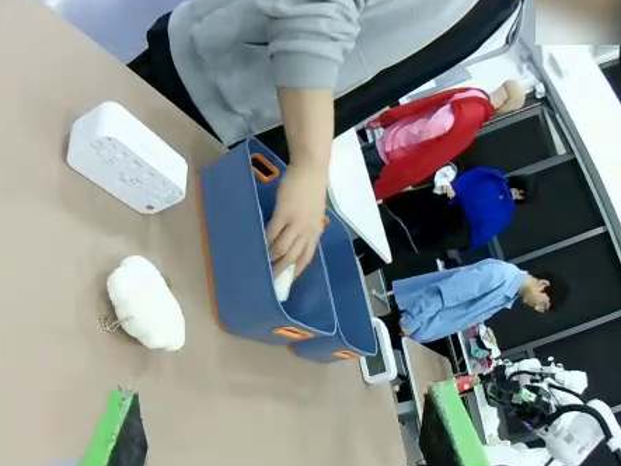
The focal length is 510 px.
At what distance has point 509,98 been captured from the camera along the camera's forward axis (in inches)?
108.12

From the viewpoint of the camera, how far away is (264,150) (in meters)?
0.765

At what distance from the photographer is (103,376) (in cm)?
42.4

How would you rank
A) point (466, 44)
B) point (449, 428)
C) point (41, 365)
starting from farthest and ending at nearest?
point (466, 44) → point (41, 365) → point (449, 428)

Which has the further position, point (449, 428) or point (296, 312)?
point (296, 312)

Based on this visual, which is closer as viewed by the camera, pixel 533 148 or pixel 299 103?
pixel 299 103

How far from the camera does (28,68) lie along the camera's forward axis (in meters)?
0.461

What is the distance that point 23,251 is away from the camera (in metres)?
0.387

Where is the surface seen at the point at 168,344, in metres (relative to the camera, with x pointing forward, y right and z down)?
(0.480, -0.139, 0.109)

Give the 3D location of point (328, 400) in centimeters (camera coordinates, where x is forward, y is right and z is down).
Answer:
(86.4, 3.4, 29.5)

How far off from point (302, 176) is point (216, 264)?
0.162 meters

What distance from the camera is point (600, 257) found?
10.644 feet

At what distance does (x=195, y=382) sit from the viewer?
548mm

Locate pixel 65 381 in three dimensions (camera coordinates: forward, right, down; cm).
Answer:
(38.1, -20.7, 12.3)

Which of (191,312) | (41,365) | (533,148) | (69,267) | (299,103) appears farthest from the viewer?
(533,148)

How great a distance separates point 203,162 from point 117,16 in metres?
1.915

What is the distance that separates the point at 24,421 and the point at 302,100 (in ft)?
1.629

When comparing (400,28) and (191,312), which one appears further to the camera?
(400,28)

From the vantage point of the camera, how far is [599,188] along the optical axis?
3.296m

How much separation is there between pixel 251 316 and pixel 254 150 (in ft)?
0.864

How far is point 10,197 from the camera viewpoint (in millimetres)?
391

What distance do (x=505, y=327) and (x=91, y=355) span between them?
349.2 cm

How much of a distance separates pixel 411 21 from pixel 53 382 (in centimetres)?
68.5
